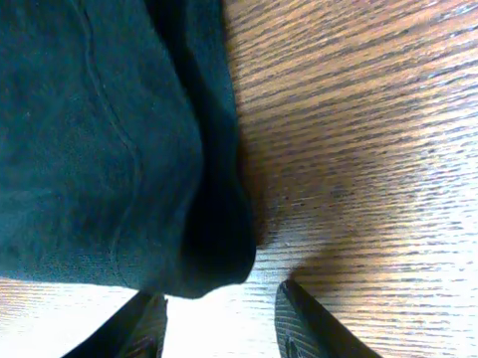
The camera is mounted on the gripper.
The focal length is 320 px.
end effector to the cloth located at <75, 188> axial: 3.2 cm
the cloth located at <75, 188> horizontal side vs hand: Left
